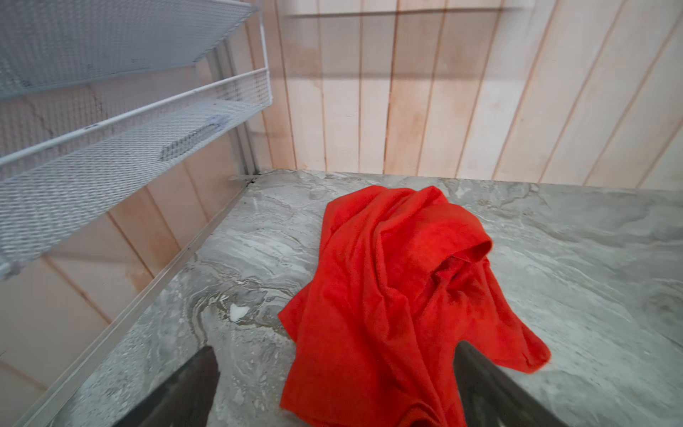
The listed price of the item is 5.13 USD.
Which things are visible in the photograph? Cloth, mesh racks, marbled surface, panelled wall, gripper fingers
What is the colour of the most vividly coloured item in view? Bright red
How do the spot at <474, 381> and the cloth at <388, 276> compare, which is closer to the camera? The spot at <474, 381>.
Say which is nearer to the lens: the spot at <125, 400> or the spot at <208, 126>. The spot at <125, 400>.
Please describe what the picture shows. A crumpled red cloth lies on a grey marbled surface in front of a panelled wall, with white mesh racks on the left and dark gripper fingers at the lower edge.
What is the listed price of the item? The listed price of the item is 5.13 USD.
